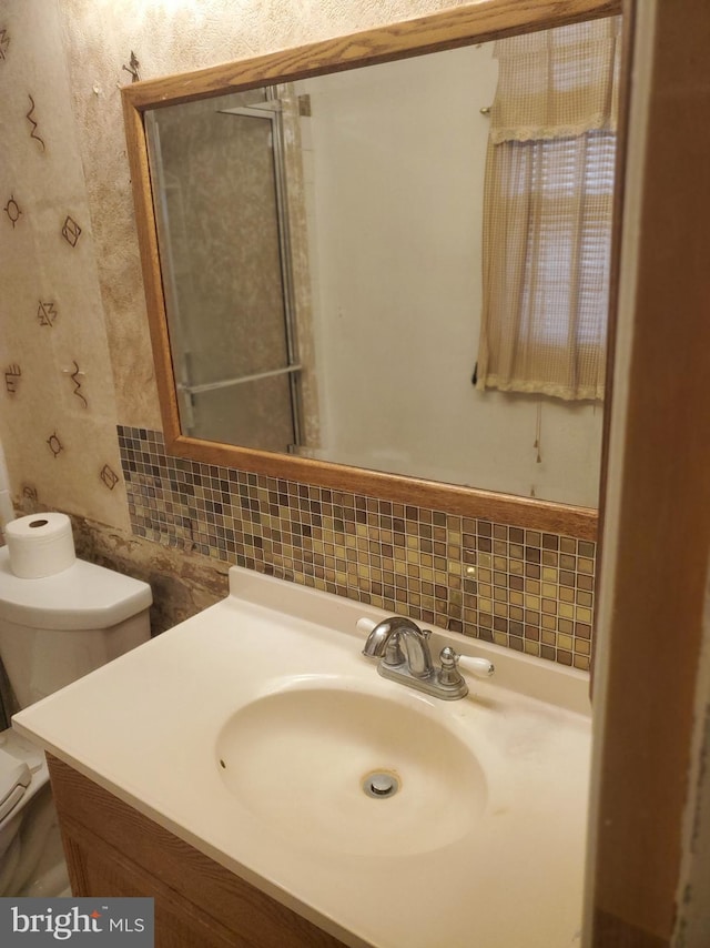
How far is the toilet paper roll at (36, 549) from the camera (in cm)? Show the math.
Endpoints: (5, 545), (74, 545)
Physical span: about 14.8 cm
Apparent span = 74 - 5 = 69 px
Focal length: about 710 px
Depth = focal length * physical span / apparent span = 710 * 14.8 / 69 = 152.3 cm
